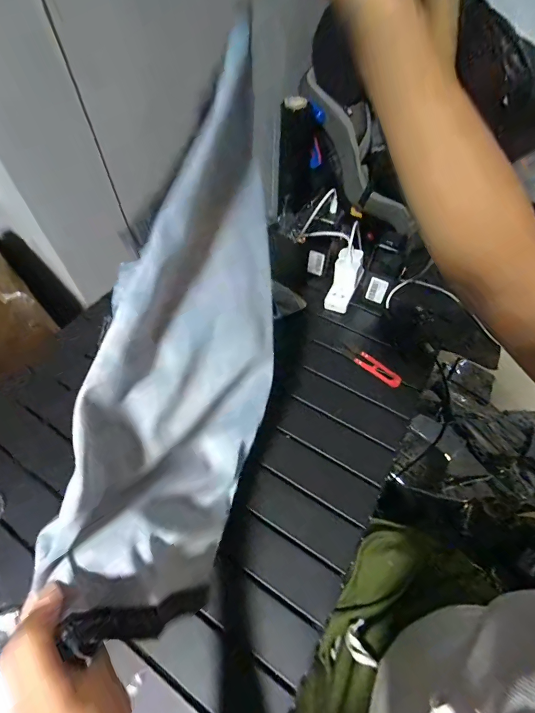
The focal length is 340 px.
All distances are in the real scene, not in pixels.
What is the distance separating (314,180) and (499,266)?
1.114 meters

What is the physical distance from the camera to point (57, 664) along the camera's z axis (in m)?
0.171

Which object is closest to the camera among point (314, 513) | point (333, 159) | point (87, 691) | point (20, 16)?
point (87, 691)

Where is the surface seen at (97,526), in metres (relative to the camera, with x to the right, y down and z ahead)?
(-0.112, 0.112, 0.223)

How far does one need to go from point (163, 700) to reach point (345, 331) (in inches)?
21.50

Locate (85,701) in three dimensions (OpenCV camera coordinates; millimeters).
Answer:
(-94, 179, 175)

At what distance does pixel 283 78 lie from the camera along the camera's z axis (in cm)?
98.2

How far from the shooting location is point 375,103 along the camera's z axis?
0.813 feet

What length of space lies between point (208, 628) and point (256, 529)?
110mm

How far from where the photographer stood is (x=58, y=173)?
0.638 m

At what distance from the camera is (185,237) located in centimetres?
24.1

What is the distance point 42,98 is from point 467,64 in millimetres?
1123

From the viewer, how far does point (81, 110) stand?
2.044ft

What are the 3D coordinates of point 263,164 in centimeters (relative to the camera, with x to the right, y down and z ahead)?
(-1.4, -67.3, 118.9)

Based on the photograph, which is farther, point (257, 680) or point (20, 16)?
point (20, 16)

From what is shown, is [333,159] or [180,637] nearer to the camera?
[180,637]

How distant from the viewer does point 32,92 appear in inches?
22.11

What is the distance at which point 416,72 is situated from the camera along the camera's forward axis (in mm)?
215

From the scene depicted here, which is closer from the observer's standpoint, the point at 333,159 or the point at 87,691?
the point at 87,691

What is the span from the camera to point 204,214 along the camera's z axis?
9.99 inches

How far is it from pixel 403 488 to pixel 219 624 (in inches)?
20.46

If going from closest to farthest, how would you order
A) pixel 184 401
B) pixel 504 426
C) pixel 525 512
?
pixel 184 401 < pixel 525 512 < pixel 504 426

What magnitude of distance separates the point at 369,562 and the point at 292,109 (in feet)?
3.764
